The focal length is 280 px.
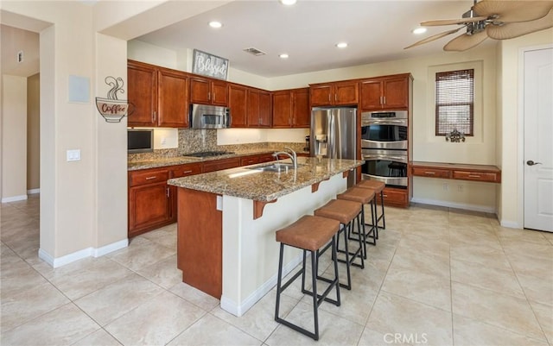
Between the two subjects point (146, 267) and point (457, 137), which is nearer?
point (146, 267)

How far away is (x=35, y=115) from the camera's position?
615cm

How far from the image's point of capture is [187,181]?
2.31 meters

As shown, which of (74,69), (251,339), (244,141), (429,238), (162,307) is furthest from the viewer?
(244,141)

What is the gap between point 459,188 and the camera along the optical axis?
16.7 feet

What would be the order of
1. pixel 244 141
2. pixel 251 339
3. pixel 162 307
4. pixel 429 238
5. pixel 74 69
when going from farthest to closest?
pixel 244 141 → pixel 429 238 → pixel 74 69 → pixel 162 307 → pixel 251 339

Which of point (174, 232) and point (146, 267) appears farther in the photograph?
point (174, 232)

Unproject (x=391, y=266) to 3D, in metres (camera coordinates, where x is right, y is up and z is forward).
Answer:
(1.17, -0.95, 2.90)

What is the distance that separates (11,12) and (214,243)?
2.64 m

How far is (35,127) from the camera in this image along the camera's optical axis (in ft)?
20.3

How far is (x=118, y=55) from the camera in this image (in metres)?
3.16

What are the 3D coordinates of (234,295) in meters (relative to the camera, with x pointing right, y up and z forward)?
(-0.31, -0.92, 2.12)

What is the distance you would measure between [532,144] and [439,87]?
1.77m

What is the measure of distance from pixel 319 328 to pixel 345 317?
0.81 ft

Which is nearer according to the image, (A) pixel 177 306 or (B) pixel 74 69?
(A) pixel 177 306

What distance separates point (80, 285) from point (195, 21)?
311 cm

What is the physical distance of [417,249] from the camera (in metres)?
3.31

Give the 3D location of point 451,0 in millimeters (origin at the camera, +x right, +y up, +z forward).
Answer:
(1810, 1787, 2943)

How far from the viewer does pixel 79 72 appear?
9.50ft

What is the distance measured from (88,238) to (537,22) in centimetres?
469

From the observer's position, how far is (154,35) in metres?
4.00

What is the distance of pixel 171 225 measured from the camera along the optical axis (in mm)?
4137

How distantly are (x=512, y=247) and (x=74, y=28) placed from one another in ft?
17.7
